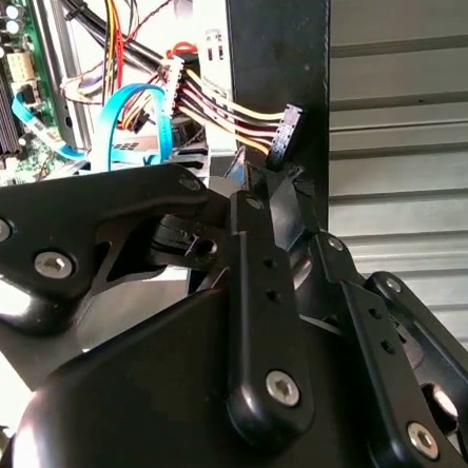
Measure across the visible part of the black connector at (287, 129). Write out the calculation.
True size ≈ 2.6 cm
Edges: (274, 169), (295, 106)
Size in pixels = sqrt((295 - 274)^2 + (169 - 106)^2) = 66 px
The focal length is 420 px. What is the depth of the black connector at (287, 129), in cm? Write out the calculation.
Distance from the camera = focal length * true size / size in pixels = 420 * 2.6 / 66 = 16.5 cm
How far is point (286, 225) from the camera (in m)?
0.143
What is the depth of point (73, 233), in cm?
8.0
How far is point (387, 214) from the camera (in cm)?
36.6
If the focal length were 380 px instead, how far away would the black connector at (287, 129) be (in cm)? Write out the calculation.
Distance from the camera = focal length * true size / size in pixels = 380 * 2.6 / 66 = 15.0 cm
